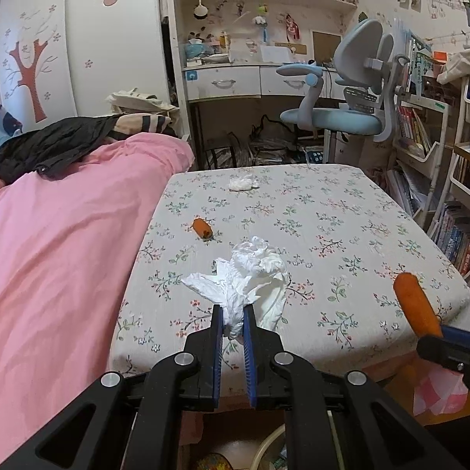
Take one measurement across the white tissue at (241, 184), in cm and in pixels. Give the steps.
True size ~ 6.0 cm
Opposite edges: (228, 187), (255, 181)
Size in the image = sqrt((255 - 228)**2 + (187 - 181)**2) = 28 px
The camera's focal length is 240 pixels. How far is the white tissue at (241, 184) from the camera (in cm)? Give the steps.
Distance = focal length * true size / size in the image = 240 * 6.0 / 28 = 51.4 cm
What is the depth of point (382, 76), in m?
0.55
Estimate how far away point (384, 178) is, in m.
0.97
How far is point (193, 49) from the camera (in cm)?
108.7
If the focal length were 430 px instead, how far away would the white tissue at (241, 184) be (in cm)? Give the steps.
Distance = focal length * true size / size in the image = 430 * 6.0 / 28 = 92.1 cm
